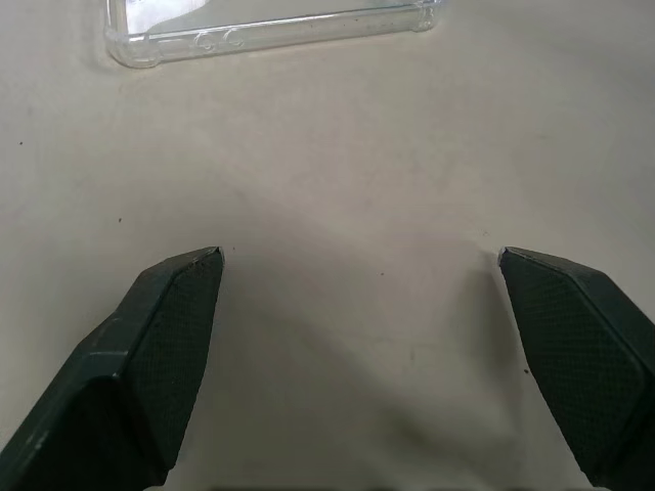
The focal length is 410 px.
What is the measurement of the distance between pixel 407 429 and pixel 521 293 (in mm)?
40

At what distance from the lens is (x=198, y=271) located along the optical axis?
84 mm

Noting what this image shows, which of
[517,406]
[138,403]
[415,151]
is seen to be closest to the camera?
[138,403]

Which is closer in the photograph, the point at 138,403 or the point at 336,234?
the point at 138,403

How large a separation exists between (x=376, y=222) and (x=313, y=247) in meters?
0.019

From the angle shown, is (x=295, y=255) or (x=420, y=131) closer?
(x=295, y=255)

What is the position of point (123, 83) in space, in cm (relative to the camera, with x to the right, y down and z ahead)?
(-6.6, -5.3, 12.9)

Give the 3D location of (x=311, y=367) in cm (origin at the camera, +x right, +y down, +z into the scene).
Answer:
(-0.4, 2.9, 9.6)

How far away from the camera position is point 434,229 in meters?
0.114

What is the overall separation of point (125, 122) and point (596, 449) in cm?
14.0

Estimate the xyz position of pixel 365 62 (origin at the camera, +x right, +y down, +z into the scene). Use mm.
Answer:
(13, -64, 140)

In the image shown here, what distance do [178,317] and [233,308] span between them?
29mm

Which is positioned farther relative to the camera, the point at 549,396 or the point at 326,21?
the point at 326,21

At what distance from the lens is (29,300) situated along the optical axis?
0.099 m

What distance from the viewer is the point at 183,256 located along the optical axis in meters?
0.087

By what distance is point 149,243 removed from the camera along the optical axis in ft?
0.355

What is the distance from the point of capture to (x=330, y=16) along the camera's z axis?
14.5cm

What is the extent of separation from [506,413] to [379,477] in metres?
0.033

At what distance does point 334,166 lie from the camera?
0.399ft

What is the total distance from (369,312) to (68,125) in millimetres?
106

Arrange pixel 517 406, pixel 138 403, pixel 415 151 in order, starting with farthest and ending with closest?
pixel 415 151, pixel 517 406, pixel 138 403

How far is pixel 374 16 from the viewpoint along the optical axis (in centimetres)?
14.7

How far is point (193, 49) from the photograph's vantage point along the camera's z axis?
0.437ft
